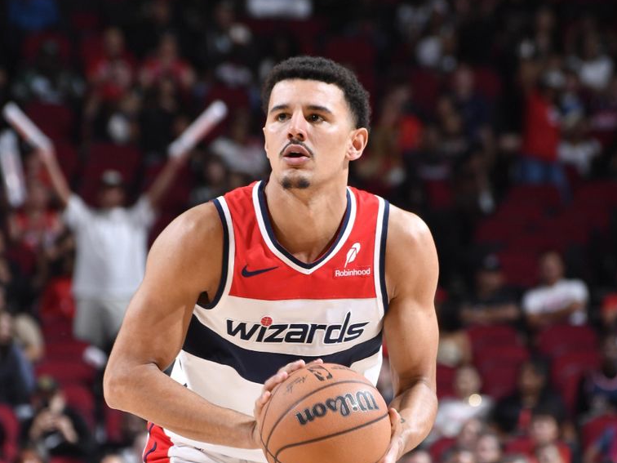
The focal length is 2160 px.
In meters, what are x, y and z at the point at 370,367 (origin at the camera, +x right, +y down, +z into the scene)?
(0.23, 0.50, 7.89)

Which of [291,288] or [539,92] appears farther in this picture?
[539,92]

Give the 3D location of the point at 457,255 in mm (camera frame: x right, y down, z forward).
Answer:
(1508, 248, 21825)

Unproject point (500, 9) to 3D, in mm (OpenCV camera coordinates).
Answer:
(2601, -3004, 29173)

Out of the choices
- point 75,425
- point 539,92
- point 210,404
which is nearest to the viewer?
point 210,404

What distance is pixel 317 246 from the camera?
7.62 metres

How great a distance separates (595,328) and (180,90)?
21.3ft

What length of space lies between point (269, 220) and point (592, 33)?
20.3 m

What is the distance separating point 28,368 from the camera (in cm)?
1650

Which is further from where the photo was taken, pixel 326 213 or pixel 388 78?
pixel 388 78

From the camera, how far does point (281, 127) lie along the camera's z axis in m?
7.22

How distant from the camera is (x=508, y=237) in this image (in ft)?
73.8

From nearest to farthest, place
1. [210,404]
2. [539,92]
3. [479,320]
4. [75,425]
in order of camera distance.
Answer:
1. [210,404]
2. [75,425]
3. [479,320]
4. [539,92]

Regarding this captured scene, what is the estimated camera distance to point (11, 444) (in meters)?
15.0

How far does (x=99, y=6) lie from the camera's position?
1107 inches

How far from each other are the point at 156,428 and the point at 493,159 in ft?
56.9

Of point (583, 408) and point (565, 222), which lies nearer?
point (583, 408)

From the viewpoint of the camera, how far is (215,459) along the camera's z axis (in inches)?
298

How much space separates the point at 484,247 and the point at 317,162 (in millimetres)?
14797

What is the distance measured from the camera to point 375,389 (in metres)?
6.67

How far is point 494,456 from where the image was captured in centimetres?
1532

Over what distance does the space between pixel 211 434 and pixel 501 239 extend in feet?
52.4

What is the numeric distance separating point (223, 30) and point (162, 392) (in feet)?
66.2
